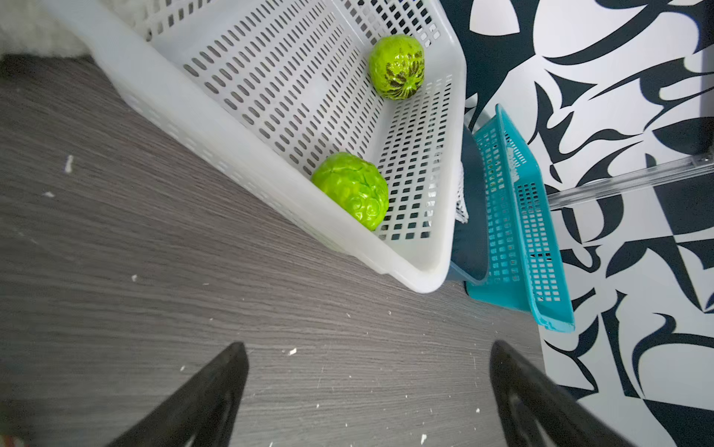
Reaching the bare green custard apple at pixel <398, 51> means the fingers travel 0.043 m to the right, 0.117 m up and 0.292 m forward.
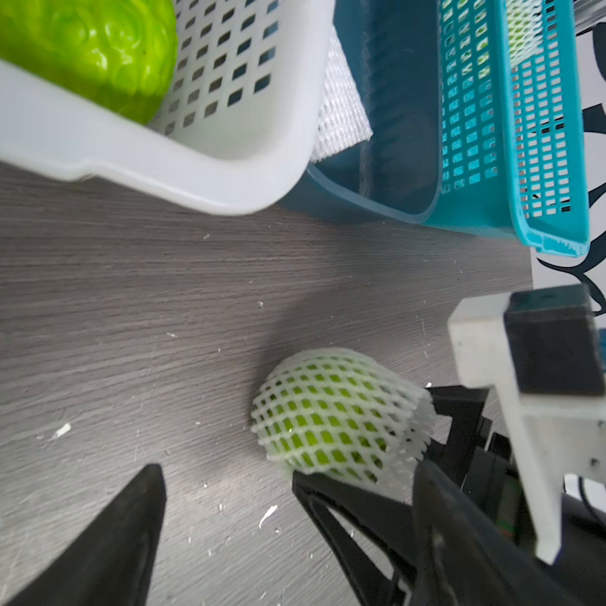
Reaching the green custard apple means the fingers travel 0.057 m to the left, 0.104 m up and 0.066 m forward.
